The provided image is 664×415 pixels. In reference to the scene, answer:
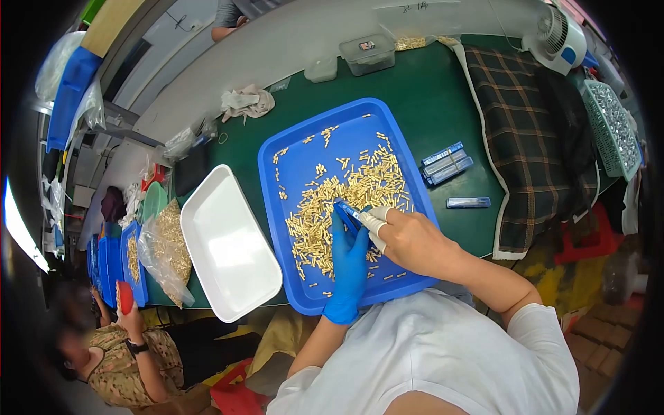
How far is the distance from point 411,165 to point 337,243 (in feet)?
0.634

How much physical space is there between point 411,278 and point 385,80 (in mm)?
444

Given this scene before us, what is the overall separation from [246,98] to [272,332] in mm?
862

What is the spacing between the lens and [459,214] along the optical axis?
1.131ft

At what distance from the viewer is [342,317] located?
0.300 meters

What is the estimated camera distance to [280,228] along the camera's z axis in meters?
0.425

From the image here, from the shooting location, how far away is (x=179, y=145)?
0.502 m

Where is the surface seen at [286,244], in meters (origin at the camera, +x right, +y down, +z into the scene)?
(-0.092, 0.058, 0.422)

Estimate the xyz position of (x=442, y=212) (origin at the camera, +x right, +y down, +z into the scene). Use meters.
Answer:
(0.207, -0.005, 0.358)

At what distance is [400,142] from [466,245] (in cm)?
23.1

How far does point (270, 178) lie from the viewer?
1.482 feet

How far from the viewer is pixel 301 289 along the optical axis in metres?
0.406

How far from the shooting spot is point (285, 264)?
0.400 metres

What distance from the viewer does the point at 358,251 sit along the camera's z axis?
304mm

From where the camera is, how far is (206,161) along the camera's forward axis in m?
0.524

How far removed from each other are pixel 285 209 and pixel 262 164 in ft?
0.382

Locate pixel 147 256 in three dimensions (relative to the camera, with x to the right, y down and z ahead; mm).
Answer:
(-534, 119, 433)

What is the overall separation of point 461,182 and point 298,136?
36.1 cm
